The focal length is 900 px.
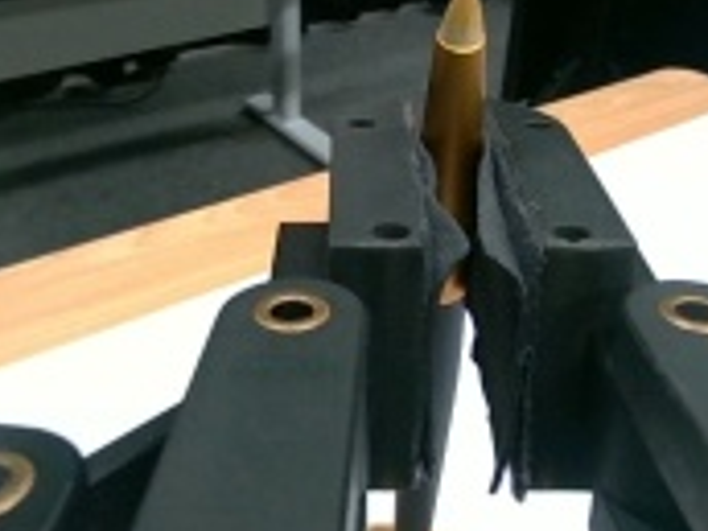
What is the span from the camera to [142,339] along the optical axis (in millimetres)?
387

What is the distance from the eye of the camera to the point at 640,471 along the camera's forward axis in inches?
3.11

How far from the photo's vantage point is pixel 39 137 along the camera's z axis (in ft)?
6.739

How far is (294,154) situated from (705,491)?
198.3 centimetres

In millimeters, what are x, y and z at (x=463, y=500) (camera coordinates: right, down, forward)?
(39, 82, 317)

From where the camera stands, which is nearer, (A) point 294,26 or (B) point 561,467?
(B) point 561,467

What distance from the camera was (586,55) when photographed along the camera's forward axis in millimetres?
1506

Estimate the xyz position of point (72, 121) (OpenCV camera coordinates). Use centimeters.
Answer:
(-66.9, -34.5, 212.8)

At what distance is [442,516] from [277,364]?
0.255m

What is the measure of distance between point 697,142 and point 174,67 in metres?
2.042

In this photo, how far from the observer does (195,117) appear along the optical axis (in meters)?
2.177

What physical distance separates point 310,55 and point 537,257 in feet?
8.098

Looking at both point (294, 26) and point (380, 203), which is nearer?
point (380, 203)

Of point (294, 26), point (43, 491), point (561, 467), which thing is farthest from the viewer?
point (294, 26)

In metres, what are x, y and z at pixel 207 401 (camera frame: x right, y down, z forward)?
(-0.011, 0.010, 0.067)

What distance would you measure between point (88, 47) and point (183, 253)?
1.444m

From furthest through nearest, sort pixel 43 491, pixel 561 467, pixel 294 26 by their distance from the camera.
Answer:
pixel 294 26
pixel 561 467
pixel 43 491

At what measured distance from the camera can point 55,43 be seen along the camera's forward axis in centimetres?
173.2

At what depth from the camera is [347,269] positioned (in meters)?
0.086

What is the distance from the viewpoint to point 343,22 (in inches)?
102.68

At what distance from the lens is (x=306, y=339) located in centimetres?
7.5
